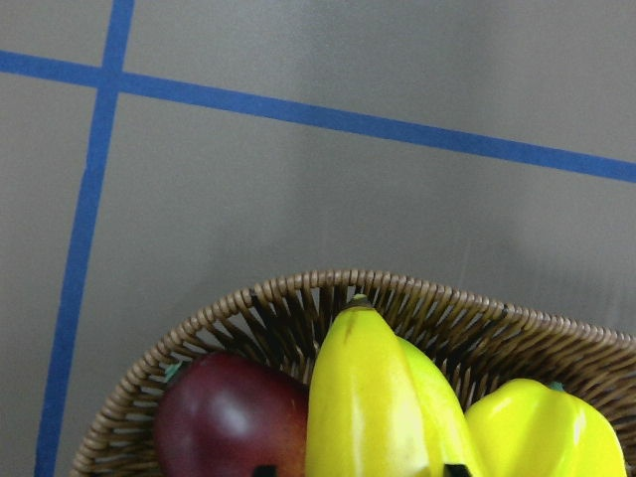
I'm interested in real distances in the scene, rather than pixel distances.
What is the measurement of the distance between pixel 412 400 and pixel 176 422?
3.36 inches

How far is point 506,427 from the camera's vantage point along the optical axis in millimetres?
180

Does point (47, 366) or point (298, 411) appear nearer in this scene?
point (298, 411)

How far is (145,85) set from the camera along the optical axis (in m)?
0.22

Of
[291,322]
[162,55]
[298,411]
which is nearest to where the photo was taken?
[298,411]

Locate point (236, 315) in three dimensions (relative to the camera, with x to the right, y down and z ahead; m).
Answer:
(-0.035, 0.034, 0.198)

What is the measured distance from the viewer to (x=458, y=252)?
0.23 meters

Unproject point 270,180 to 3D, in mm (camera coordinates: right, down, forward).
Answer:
(-24, -28, 228)

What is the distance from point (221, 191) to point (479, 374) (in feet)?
0.51

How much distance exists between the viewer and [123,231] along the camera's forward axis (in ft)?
0.73

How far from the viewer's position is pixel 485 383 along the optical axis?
0.22 meters

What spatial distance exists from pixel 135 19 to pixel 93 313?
0.474 feet

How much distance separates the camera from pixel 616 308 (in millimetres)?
241

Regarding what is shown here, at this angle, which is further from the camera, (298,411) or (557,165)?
(557,165)

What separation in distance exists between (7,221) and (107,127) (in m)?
0.07

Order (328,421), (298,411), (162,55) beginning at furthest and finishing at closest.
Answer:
(162,55) → (298,411) → (328,421)

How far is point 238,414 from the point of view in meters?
0.17

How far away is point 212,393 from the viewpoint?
169 mm

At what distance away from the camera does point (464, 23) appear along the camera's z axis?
0.23 m

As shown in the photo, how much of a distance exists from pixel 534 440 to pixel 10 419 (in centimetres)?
23.5

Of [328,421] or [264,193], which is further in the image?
[264,193]

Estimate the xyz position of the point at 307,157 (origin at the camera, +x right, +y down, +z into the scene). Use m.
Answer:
(-0.005, -0.040, 0.229)

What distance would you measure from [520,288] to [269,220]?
5.25 inches
